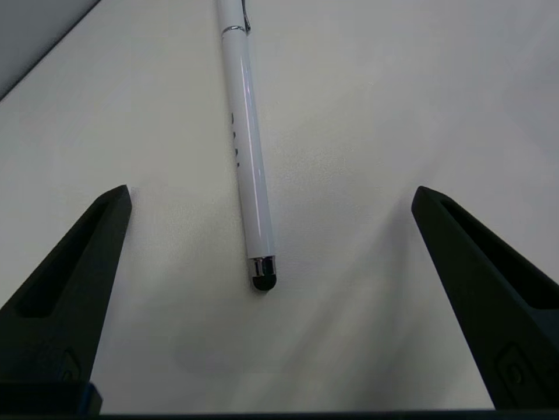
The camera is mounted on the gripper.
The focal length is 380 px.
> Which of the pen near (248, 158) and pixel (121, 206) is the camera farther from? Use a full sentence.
Of the pen near (248, 158) and pixel (121, 206), the one with the larger depth is the pen near (248, 158).
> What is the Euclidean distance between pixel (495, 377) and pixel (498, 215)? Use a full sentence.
The real-world distance between pixel (495, 377) and pixel (498, 215) is approximately 84 mm.
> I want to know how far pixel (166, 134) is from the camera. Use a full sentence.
Relative to the camera, pixel (166, 134) sits at a depth of 138 mm.
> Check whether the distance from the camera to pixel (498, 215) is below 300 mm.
Yes.
